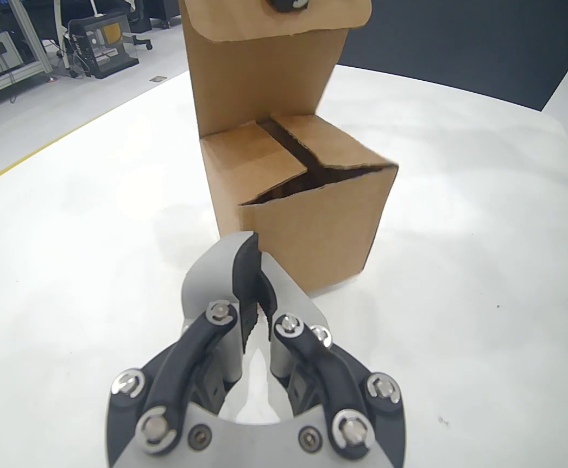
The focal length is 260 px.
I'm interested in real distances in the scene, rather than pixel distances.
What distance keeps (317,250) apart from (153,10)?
187.04 inches

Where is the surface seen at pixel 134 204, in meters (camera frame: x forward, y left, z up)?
(0.240, 0.145, 0.030)

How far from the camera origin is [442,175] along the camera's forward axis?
289 millimetres

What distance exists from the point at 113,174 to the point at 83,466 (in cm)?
26.1

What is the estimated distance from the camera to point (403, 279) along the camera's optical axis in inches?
7.81

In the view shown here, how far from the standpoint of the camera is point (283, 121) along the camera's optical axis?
168 mm

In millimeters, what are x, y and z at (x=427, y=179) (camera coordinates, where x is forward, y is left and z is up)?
(284, -147, 56)

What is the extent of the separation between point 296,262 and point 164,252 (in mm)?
120

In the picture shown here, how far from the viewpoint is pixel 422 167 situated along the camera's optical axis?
29.7 cm

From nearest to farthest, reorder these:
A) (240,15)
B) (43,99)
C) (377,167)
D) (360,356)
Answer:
(240,15)
(377,167)
(360,356)
(43,99)

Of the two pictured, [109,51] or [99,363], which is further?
[109,51]

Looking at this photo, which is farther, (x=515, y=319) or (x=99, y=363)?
(x=515, y=319)

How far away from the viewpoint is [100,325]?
0.515 ft

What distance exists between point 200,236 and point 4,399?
16.8cm

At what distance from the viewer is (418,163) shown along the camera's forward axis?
0.301 meters

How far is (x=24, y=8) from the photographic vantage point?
5.954 feet

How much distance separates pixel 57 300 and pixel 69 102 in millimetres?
2510

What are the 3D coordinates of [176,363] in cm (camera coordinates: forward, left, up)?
(6.6, 3.0, -3.6)

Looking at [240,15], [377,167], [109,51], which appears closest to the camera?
[240,15]

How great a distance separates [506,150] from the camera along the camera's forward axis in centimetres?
33.0

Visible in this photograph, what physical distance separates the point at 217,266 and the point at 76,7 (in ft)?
11.268

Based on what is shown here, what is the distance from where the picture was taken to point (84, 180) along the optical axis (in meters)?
0.260

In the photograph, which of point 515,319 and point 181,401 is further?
point 515,319
